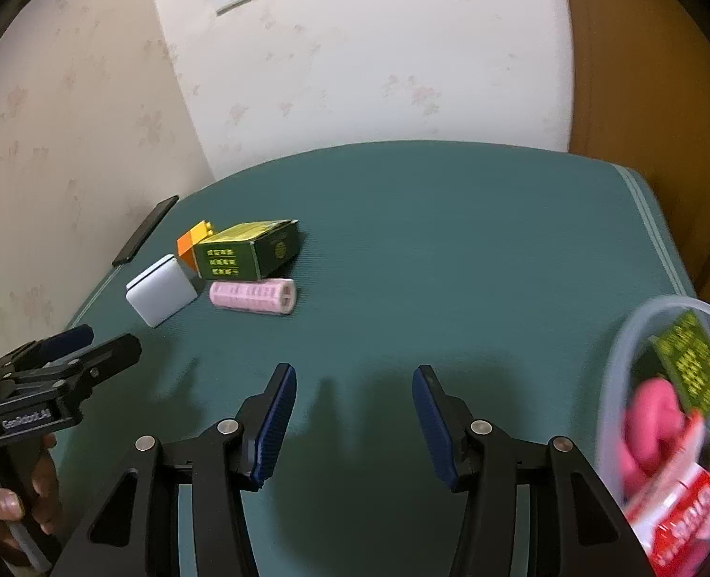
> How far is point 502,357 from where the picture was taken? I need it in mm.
157 mm
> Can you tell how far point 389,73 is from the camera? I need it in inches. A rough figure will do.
17 in
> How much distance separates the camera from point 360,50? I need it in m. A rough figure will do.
0.40 m
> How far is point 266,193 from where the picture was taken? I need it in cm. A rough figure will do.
32 cm
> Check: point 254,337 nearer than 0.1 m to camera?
no
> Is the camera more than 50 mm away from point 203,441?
yes
